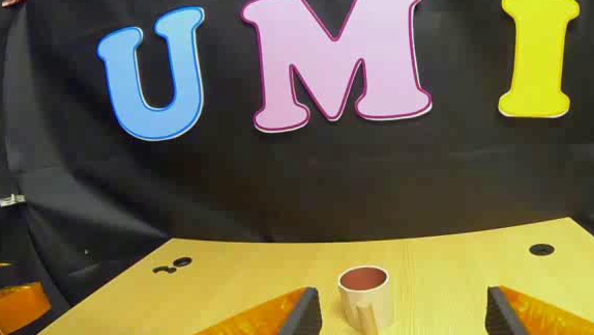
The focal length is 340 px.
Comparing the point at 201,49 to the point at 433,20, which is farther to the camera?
the point at 201,49

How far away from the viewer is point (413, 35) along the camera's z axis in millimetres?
563

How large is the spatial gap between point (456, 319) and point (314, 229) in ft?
1.418

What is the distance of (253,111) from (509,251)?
2.078 ft

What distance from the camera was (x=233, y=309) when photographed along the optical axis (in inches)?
23.03

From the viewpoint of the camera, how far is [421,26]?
55.2 cm

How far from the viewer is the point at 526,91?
1.771ft

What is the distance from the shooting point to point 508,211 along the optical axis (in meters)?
0.655

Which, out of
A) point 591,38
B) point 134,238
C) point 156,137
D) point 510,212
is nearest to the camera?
point 591,38

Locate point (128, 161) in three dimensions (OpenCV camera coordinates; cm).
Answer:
(-47.0, -0.9, 82.8)

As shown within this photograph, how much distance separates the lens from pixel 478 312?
422mm

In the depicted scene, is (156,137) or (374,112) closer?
(374,112)

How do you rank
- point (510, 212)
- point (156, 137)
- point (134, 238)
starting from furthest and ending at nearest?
point (134, 238), point (156, 137), point (510, 212)

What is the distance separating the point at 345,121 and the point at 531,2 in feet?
1.593

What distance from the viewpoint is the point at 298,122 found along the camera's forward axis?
67.3 cm

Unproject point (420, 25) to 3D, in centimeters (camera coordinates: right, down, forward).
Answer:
(22.3, -31.1, 55.1)

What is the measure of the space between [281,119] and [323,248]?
362mm

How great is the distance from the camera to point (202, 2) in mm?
609

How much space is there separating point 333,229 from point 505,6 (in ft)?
2.240

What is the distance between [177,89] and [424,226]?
2.177 feet

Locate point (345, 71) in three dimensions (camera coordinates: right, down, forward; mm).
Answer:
(87, -210, 613)

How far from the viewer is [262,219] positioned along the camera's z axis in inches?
32.41

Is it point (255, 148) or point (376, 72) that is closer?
point (376, 72)
